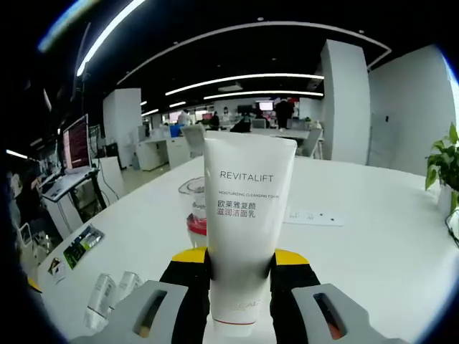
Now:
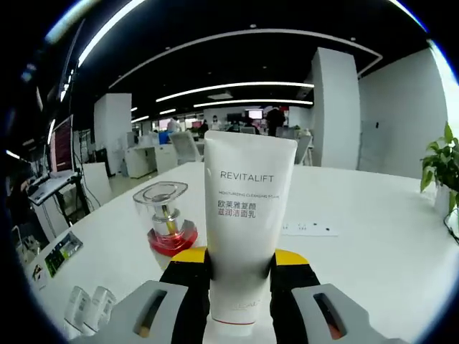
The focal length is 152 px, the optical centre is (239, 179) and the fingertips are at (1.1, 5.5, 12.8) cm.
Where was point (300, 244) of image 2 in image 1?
[307, 234]
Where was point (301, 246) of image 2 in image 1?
[308, 236]
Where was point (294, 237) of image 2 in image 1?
[302, 226]
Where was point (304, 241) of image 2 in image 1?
[311, 231]
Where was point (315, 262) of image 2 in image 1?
[319, 255]
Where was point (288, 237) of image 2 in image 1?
[297, 226]
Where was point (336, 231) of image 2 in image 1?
[340, 220]
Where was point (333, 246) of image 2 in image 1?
[337, 236]
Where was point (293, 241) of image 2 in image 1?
[302, 229]
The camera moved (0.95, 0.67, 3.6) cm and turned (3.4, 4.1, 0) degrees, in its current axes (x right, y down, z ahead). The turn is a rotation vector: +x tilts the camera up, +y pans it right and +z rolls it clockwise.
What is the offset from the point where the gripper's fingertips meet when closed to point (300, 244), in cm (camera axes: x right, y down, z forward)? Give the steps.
Same point in image 1: (307, 234)
Lens distortion: too large to triangulate
Depth ~ 25.5 cm
Right of the camera ~ 11.6 cm
Down from the camera ~ 12.4 cm
Offset = (right, down, depth) - fingertips = (11.6, 12.4, 25.5) - (1.1, 5.5, 12.8) = (10.5, 6.9, 12.7) cm
Is that point where the fingertips would close? no
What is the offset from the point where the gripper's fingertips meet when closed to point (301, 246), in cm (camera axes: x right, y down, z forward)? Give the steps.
Same point in image 1: (308, 236)
Lens distortion: too large to triangulate
Depth ~ 25.0 cm
Right of the camera ~ 11.7 cm
Down from the camera ~ 12.6 cm
Offset = (right, down, depth) - fingertips = (11.7, 12.6, 25.0) - (1.1, 5.5, 12.8) = (10.6, 7.1, 12.2) cm
Is that point where the fingertips would close? no
